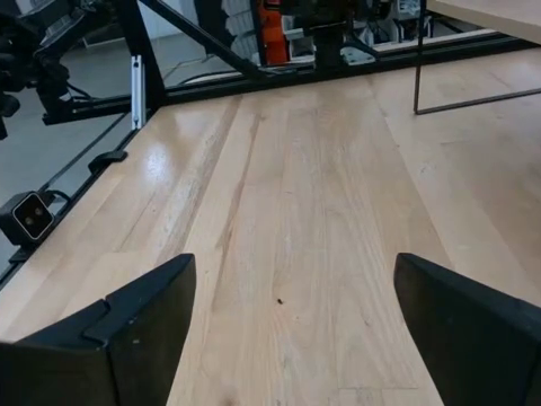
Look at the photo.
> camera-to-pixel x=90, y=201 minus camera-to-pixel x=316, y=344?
Roughly 22.8cm.
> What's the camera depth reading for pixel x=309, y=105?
62.2cm or so.
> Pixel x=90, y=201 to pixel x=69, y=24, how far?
roughly 55.4cm
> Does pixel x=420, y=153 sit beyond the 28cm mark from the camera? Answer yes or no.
Yes
